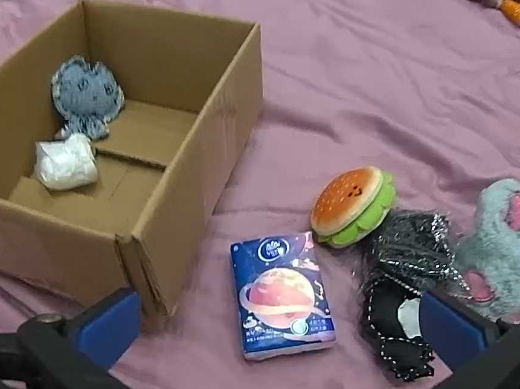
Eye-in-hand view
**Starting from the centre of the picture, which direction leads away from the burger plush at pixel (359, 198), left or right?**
left

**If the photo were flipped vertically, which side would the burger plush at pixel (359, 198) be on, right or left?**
right

